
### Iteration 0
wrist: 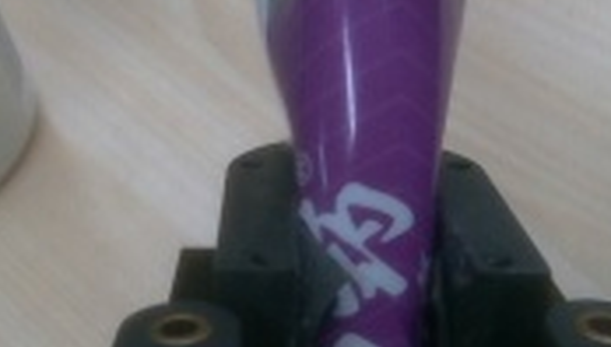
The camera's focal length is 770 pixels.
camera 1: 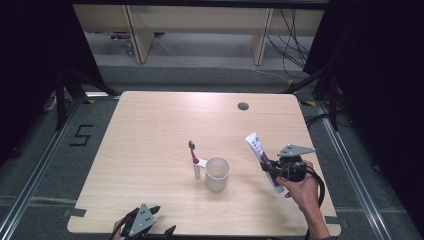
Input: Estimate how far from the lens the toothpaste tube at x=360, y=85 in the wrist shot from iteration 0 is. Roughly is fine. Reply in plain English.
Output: The toothpaste tube at x=360, y=85 in the wrist shot from iteration 0 has a depth from the camera of 80 millimeters.

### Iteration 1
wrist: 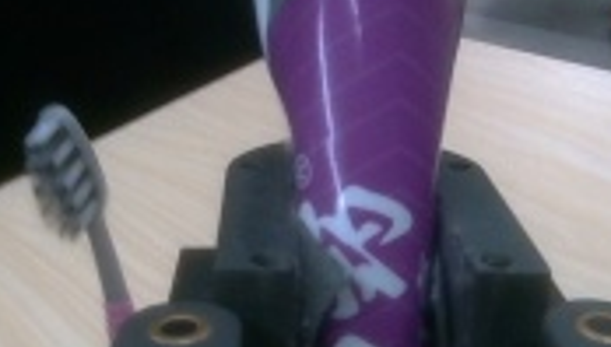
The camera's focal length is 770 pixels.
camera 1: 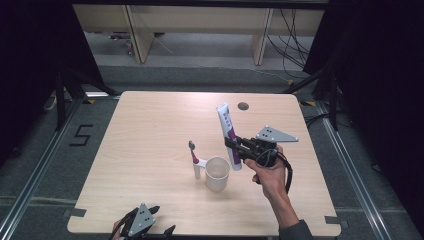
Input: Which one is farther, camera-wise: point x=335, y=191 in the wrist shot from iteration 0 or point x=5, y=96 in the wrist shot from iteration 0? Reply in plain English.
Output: Ranking point x=335, y=191 in the wrist shot from iteration 0 and point x=5, y=96 in the wrist shot from iteration 0 by depth, the farther comes out as point x=5, y=96 in the wrist shot from iteration 0.
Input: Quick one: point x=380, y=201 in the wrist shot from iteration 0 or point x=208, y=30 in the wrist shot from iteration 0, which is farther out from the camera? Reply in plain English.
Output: Between point x=380, y=201 in the wrist shot from iteration 0 and point x=208, y=30 in the wrist shot from iteration 0, the one that lies farther from the camera is point x=208, y=30 in the wrist shot from iteration 0.
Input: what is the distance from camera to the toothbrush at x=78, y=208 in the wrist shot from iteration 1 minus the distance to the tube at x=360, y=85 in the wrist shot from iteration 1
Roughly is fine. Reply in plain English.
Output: The extra depth of the toothbrush at x=78, y=208 in the wrist shot from iteration 1 over the tube at x=360, y=85 in the wrist shot from iteration 1 is 100 millimeters.
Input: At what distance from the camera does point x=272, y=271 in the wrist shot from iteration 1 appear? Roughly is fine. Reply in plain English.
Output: The camera sees point x=272, y=271 in the wrist shot from iteration 1 at a depth of 72 millimeters.
